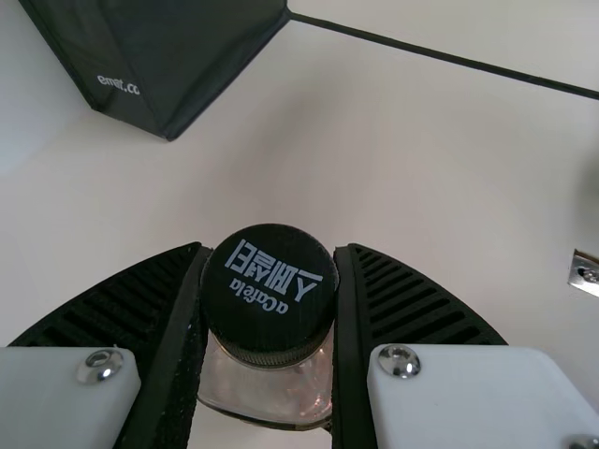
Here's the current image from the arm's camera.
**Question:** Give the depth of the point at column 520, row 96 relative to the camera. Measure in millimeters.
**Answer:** 433mm

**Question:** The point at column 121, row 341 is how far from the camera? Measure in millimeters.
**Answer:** 79mm

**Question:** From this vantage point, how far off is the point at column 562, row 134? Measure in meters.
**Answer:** 0.399m

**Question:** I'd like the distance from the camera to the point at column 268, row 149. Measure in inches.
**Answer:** 16.1in

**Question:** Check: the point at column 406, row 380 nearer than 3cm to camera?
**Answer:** nope

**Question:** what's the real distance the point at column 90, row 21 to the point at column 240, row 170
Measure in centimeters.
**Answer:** 18.9cm

